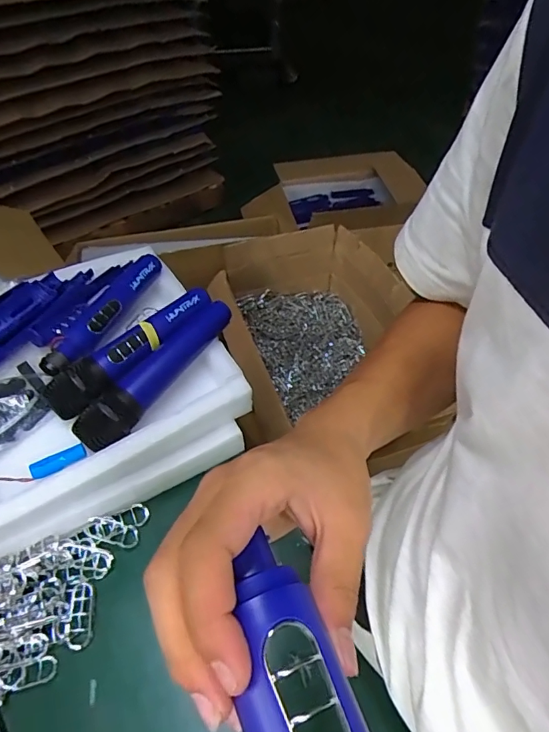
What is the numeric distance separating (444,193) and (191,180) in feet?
6.712

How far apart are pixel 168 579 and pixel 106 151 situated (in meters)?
2.095

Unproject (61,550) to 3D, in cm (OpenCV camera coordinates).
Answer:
(-20.7, 18.0, 45.1)

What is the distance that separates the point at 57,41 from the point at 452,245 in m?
2.121

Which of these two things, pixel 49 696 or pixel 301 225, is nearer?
pixel 49 696

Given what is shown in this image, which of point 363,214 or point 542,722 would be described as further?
point 363,214

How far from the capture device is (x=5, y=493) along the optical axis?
0.424 m

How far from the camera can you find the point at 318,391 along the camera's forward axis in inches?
40.14

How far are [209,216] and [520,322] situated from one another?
7.820ft

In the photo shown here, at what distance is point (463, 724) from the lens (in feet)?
0.819

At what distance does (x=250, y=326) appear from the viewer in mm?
1062

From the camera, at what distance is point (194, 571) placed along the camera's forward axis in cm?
15.4

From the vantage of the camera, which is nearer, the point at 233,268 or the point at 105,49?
the point at 233,268

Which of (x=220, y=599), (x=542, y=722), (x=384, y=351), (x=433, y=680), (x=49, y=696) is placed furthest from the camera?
(x=49, y=696)

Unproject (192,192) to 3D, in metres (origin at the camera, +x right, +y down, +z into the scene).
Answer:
(-0.387, -0.816, 2.175)

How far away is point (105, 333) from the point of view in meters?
0.527

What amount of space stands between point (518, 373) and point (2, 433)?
458 millimetres

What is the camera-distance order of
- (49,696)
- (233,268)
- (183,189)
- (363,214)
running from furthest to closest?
(183,189) > (363,214) > (233,268) > (49,696)

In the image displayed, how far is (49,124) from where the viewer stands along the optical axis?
74.46 inches

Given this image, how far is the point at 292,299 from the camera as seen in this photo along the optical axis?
1.134 metres

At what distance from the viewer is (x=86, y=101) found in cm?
181.3

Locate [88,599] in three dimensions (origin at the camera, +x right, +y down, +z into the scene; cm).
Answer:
(-17.4, 21.8, 43.2)

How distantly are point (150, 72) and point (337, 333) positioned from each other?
1.443 m
